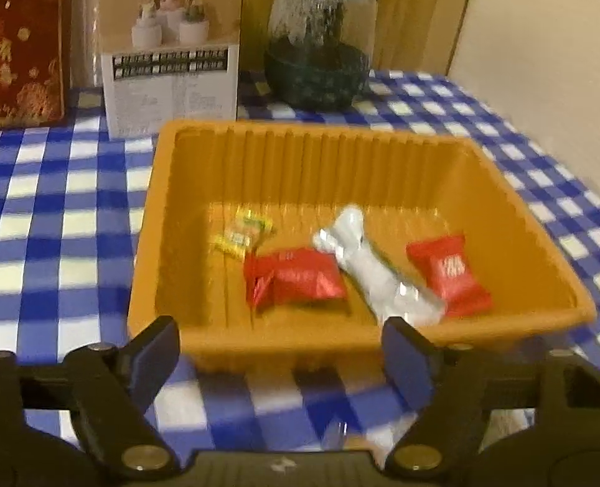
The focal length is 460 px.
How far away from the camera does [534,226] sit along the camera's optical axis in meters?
0.311

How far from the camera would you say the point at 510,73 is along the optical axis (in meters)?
0.595

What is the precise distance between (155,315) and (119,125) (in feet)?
0.945

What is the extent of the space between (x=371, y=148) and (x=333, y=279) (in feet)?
0.444

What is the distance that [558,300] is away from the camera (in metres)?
0.275

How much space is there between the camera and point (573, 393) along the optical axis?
80mm

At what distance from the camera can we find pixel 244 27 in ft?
1.752

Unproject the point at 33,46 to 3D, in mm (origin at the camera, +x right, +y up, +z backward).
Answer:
(-254, 185, -362)

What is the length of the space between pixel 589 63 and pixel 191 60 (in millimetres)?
473

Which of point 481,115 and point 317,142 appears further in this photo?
point 481,115

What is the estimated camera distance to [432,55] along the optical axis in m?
0.679

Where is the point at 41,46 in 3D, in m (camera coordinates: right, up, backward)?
(-0.248, 0.186, -0.366)

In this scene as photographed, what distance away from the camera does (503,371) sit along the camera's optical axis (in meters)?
0.088

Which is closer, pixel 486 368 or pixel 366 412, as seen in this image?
pixel 486 368

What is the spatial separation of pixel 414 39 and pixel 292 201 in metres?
0.417

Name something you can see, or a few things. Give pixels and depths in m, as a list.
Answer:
- orange tray (490,207): 0.355 m

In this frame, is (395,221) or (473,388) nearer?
(473,388)

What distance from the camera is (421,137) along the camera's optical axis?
386 mm
